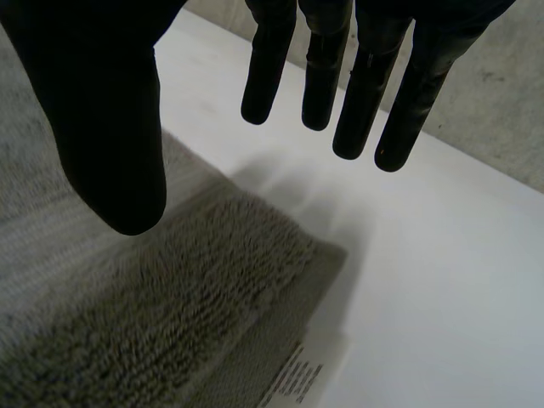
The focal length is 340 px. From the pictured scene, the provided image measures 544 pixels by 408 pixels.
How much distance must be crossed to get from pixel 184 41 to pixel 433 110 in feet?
1.27

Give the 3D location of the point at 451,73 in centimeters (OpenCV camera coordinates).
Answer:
(26.8, -18.7, 48.7)

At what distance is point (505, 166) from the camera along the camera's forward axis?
0.51m

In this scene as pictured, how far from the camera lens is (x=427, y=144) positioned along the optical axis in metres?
0.48

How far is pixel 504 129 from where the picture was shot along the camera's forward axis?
48.9cm

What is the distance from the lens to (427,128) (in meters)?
0.53

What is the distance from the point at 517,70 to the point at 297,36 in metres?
0.32

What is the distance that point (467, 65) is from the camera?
0.48m

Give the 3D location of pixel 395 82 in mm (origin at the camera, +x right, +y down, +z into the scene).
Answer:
(197, -186, 519)

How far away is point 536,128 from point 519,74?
0.08 m

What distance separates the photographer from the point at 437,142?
0.50m

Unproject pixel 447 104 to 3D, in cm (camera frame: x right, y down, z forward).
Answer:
(27.2, -14.7, 50.6)

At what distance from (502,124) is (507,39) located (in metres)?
0.12

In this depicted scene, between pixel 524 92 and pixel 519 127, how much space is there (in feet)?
0.16

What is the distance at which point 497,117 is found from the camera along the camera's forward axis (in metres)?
0.49

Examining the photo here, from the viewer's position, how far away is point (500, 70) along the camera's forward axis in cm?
46.3

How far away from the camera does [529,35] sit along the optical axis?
0.44 m
